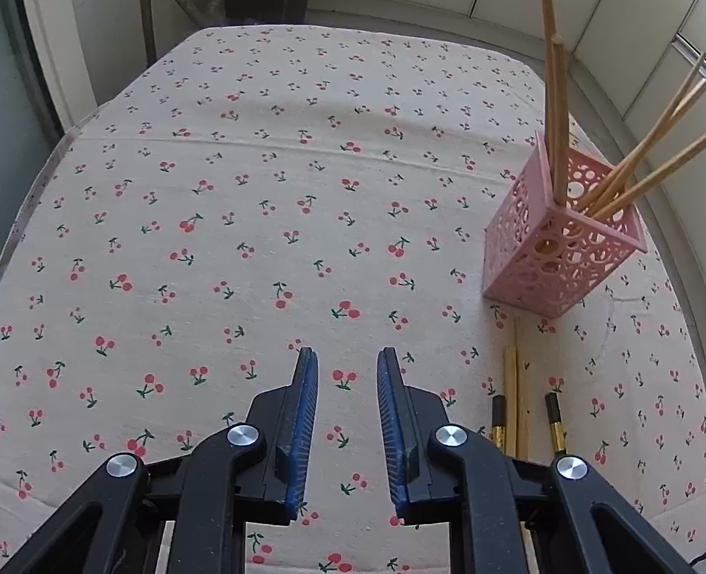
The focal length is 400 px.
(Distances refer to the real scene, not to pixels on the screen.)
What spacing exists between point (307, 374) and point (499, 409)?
17.4 centimetres

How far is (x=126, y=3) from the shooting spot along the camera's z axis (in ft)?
1.625

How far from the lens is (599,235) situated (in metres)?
0.196

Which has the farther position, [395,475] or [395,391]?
[395,391]

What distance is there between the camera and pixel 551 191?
197mm

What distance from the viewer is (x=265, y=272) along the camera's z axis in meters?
0.260

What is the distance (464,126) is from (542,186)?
0.182m

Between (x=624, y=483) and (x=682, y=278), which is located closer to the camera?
(x=624, y=483)

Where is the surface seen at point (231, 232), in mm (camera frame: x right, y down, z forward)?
(-86, -38, 271)

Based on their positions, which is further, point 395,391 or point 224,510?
point 395,391

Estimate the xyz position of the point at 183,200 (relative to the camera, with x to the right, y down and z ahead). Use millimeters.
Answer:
(-129, -65, 278)

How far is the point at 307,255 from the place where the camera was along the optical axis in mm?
272

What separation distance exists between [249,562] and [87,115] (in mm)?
463

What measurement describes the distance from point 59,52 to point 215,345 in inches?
13.27

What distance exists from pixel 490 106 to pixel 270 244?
0.302 metres

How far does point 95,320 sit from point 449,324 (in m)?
0.238

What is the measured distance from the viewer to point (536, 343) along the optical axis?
26.7cm

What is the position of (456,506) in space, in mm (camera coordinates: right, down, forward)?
(20, 43, 68)

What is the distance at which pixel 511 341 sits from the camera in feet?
0.869

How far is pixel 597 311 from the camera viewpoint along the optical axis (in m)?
0.290

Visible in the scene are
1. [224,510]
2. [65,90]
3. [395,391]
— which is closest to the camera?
[224,510]

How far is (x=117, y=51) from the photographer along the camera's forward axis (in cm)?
53.1

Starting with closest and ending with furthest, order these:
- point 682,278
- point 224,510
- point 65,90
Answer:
point 224,510 → point 65,90 → point 682,278
